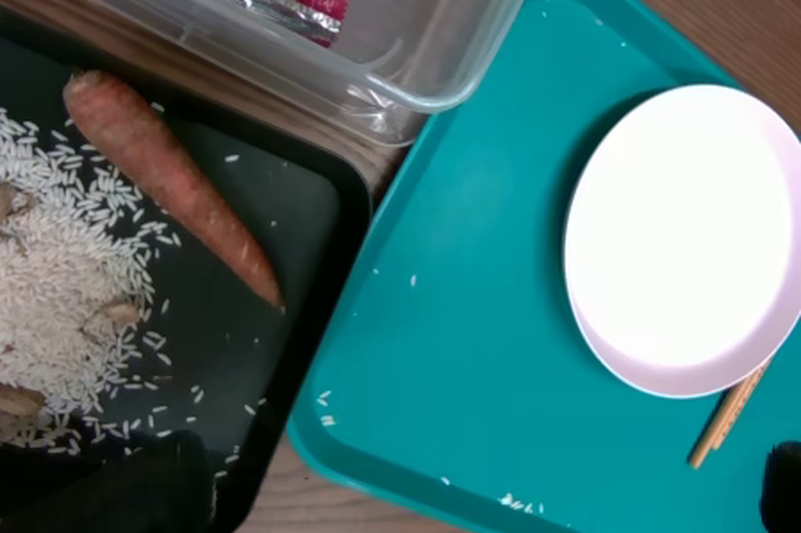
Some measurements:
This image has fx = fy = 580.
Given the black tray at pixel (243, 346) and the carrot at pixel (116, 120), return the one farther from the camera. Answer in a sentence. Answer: It's the black tray.
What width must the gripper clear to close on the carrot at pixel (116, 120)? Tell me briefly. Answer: The carrot at pixel (116, 120): about 2.3 cm.
